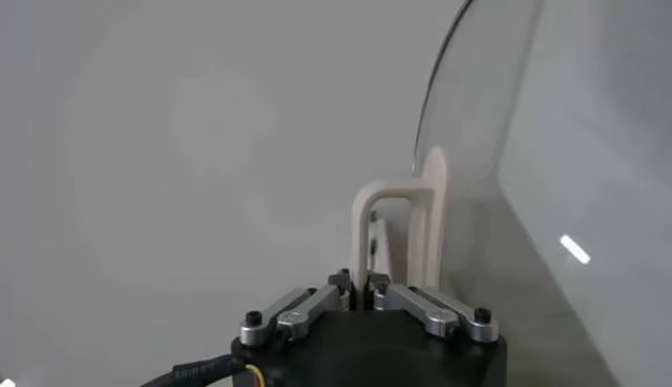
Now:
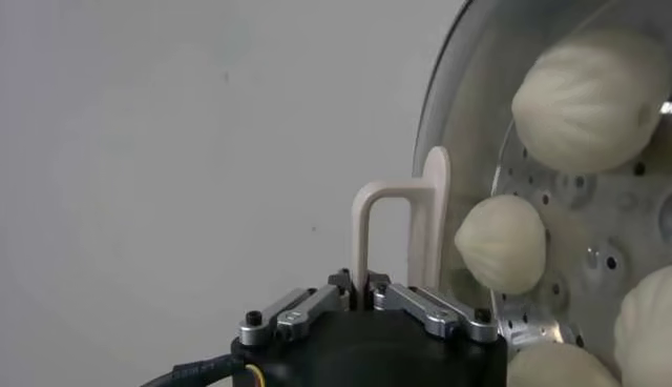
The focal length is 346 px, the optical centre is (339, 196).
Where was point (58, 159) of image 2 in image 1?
out of view
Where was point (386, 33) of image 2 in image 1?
out of view
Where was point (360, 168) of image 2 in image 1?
out of view
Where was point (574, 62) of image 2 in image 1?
out of view
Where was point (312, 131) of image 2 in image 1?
out of view
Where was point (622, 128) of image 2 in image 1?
out of view
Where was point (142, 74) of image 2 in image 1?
out of view
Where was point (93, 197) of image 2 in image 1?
out of view
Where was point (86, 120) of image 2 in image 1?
out of view
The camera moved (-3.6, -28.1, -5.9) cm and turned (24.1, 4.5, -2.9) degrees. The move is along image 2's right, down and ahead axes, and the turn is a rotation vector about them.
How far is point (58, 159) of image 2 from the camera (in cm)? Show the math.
Match in image 1: out of view, so can't triangulate
Depth by eye ≈ 50.8 cm
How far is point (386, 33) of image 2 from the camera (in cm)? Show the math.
Match in image 1: out of view, so can't triangulate
Depth by eye ≈ 48.5 cm
